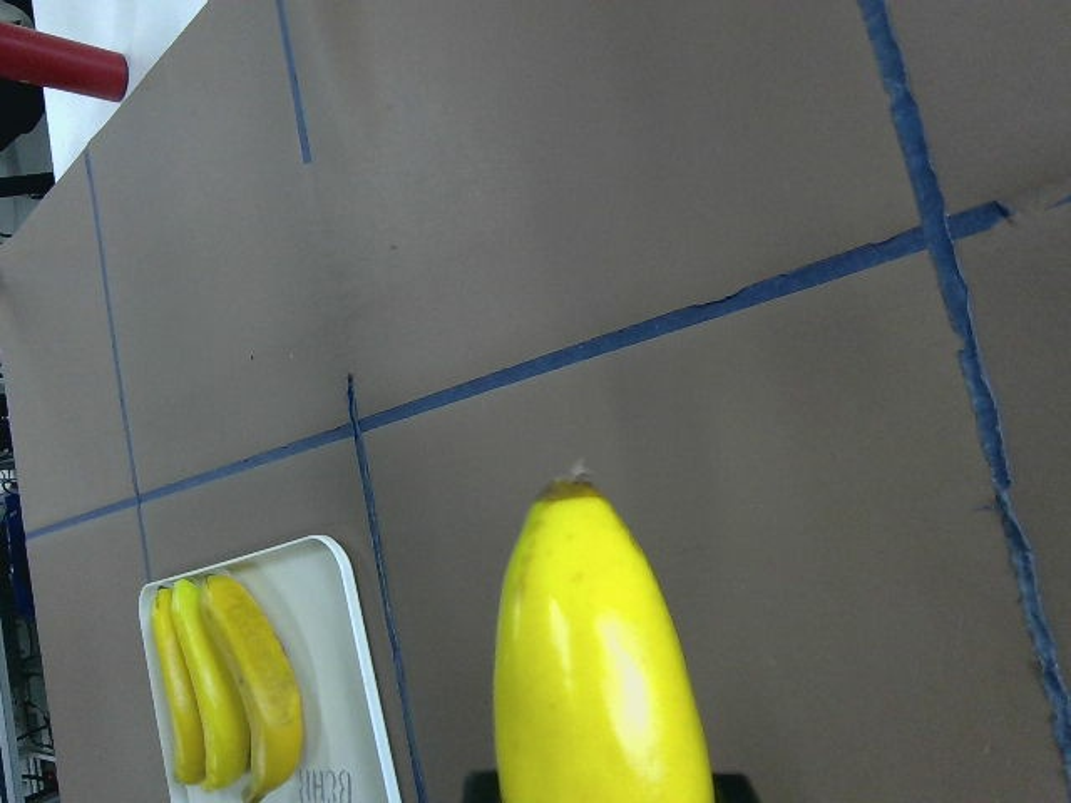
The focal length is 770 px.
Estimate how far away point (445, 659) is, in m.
0.52
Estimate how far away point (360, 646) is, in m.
0.56
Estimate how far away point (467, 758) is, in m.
0.51
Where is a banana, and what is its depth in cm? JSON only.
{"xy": [596, 718], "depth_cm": 13.1}
